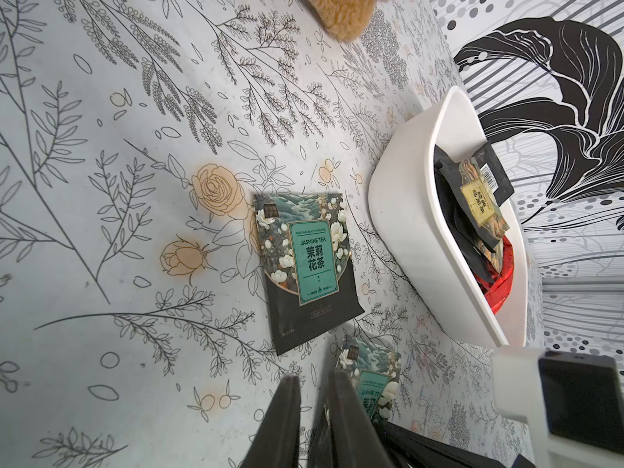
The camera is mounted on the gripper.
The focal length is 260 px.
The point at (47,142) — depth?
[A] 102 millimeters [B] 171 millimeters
[A]

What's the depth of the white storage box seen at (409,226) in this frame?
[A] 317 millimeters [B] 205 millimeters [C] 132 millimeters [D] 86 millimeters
[B]

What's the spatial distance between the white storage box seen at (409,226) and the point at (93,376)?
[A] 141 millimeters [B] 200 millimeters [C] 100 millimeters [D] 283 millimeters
[B]

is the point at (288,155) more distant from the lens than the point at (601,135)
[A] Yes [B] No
[B]

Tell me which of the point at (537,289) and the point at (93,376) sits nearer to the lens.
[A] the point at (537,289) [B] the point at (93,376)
[B]

